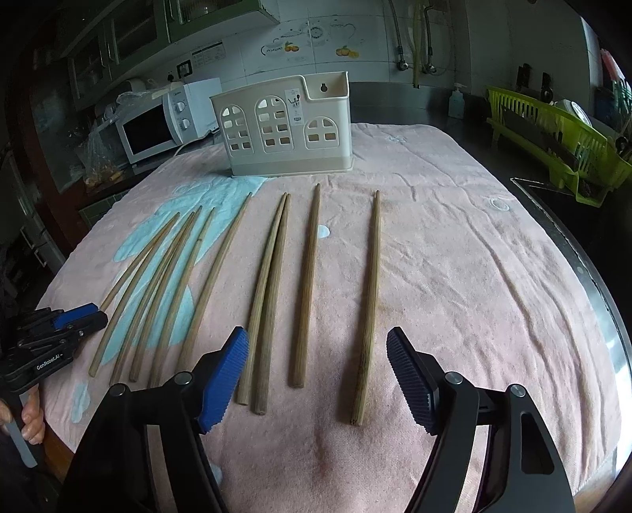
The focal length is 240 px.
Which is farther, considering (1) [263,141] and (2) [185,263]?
(1) [263,141]

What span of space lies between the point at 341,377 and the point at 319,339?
2.9cm

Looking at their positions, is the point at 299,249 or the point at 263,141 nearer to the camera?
the point at 299,249

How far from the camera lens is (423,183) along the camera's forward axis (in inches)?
10.81

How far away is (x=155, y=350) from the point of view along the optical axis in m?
0.15

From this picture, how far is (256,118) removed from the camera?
0.910 feet

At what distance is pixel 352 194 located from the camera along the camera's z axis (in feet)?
0.89

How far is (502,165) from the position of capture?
1.206ft

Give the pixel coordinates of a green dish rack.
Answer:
(561, 146)

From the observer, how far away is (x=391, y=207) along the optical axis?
243 millimetres

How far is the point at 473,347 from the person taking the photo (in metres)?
0.13

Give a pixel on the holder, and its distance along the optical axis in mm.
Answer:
(284, 126), 282 mm

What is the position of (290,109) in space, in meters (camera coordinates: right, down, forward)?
(-0.031, -0.203, 0.262)

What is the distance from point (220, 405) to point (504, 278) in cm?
21.4

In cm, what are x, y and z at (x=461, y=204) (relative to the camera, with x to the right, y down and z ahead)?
(16.9, -7.4, 23.7)

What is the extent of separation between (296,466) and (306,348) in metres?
0.07

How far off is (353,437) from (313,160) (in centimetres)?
31.6

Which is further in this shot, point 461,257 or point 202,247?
point 202,247

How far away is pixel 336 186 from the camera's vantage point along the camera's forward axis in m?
0.29
